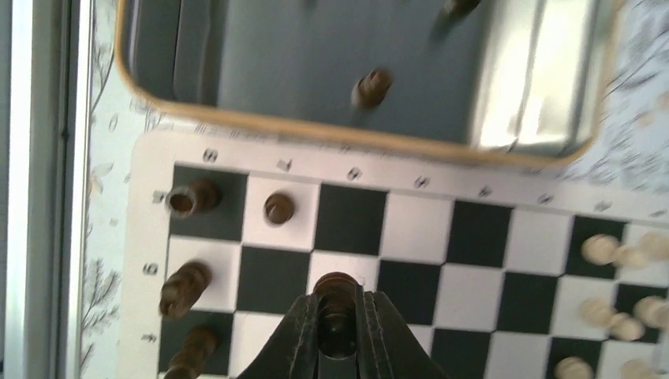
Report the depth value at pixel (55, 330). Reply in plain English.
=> Pixel (55, 330) sits about 18.5 cm away.
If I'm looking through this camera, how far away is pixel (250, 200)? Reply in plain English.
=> Around 17.5 cm.
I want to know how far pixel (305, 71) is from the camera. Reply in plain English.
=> It's about 17.1 cm away.
